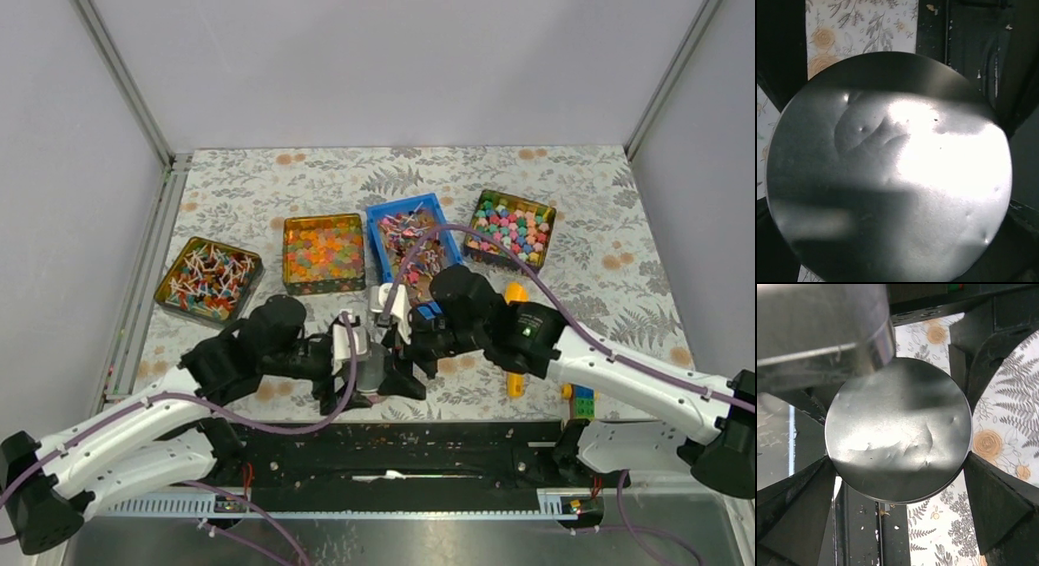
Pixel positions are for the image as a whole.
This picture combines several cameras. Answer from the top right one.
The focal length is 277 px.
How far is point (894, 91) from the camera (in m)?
0.096
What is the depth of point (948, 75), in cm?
9.7
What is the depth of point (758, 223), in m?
0.086
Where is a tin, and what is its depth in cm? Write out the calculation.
Pixel: (890, 177)
Edges: (781, 233), (994, 117)
Apparent size = sqrt((994 - 781)**2 + (233 - 117)**2) = 243 px
True size ~ 7.9 cm
Depth = focal length * true size / apparent size = 277 * 7.9 / 243 = 9.0 cm
